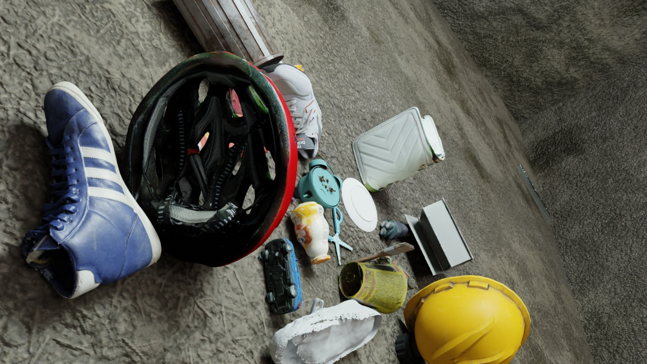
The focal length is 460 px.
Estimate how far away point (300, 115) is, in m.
0.85
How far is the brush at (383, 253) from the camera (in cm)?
89.5
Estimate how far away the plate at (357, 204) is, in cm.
107.3
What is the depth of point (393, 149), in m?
1.08
